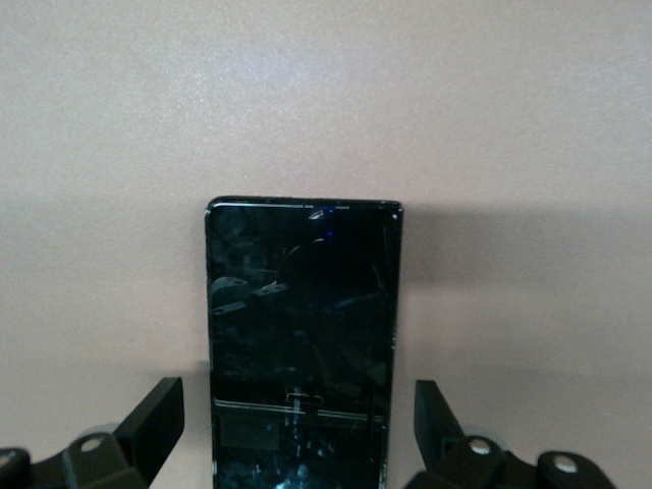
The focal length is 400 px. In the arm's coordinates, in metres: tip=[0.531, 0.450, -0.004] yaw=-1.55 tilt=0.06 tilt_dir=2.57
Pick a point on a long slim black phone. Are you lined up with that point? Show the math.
Long slim black phone: pixel (304, 269)
Spot straight below the gripper: (302, 389)
Error right in the picture ~ 0.003 m
Error up in the picture ~ 0.054 m
Picture right, in the arm's axes = (cos(yaw), sin(yaw)) = (cos(-1.55), sin(-1.55)) = (0.021, -1.000)
Picture up, in the arm's axes = (-sin(yaw), cos(yaw)) = (1.000, 0.021)
Move = error right * picture right + error up * picture up = 0.003 * (0.021, -1.000) + 0.054 * (1.000, 0.021) = (0.054, -0.002) m
Target = tip + move = (0.531, 0.450) + (0.054, -0.002) = (0.585, 0.448) m
Length of the move = sqrt(0.054**2 + (-0.002)**2) = 0.054 m
Lined up (within 0.02 m)? 0.054 >= 0.02, so no
